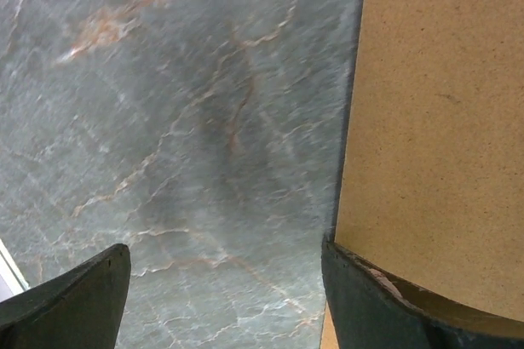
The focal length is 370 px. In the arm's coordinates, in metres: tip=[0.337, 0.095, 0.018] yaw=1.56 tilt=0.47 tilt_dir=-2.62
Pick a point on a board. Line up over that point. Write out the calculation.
Board: pixel (477, 153)
Where the gripper would land: (232, 237)
Gap right in the image ≈ 0.083 m
Gap up in the image ≈ 0.045 m
Image right, in the arm's axes = (cos(yaw), sin(yaw)) = (cos(1.56), sin(1.56)) = (0.011, 1.000)
Image up, in the arm's axes = (-sin(yaw), cos(yaw)) = (-1.000, 0.011)
Move = gap right × image right + gap up × image up = 0.083 × (0.011, 1.000) + 0.045 × (-1.000, 0.011) = (-0.044, 0.083) m
New position = tip + move = (0.337, 0.095) + (-0.044, 0.083) = (0.293, 0.178) m
Distance to move = √((-0.044)² + 0.083²) = 0.094 m
Already lined up (within 0.02 m)? 0.094 ≥ 0.02, so no
